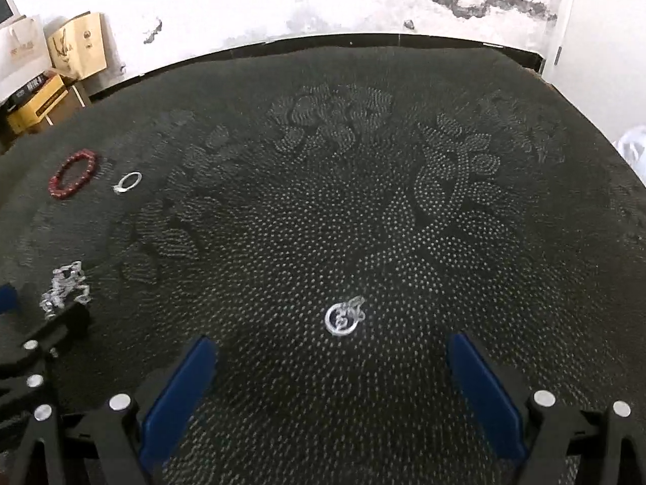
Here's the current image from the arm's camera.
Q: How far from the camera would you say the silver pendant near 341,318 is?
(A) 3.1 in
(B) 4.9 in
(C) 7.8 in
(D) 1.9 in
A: B
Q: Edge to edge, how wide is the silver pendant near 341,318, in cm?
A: 1.6 cm
